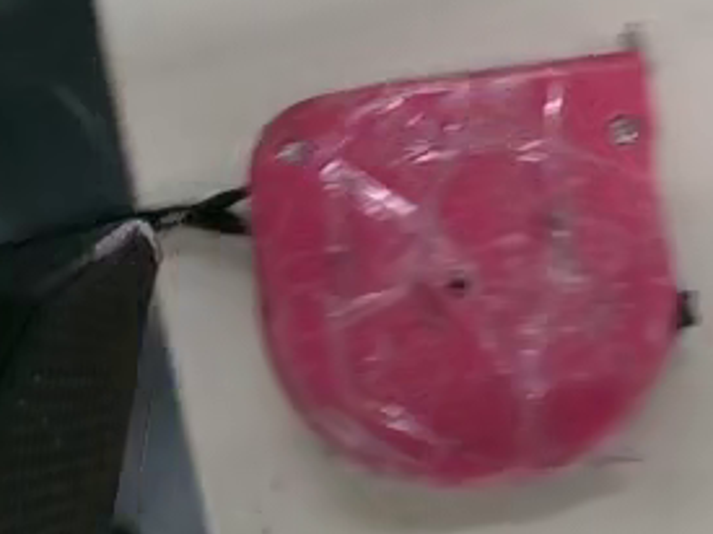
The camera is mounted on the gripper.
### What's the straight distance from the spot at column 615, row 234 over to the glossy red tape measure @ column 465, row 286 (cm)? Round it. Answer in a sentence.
Going straight from the spot at column 615, row 234 to the glossy red tape measure @ column 465, row 286 covers 2 cm.

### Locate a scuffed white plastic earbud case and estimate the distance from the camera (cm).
There isn't a scuffed white plastic earbud case in this view.

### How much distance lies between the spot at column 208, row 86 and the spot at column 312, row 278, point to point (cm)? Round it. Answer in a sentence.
Between the spot at column 208, row 86 and the spot at column 312, row 278, the distance is 4 cm.

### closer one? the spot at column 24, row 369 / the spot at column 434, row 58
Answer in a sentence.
Of the spot at column 434, row 58 and the spot at column 24, row 369, the one nearer the lens is the spot at column 24, row 369.

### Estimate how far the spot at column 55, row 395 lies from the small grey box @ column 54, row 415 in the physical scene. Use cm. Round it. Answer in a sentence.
I don't see a small grey box.

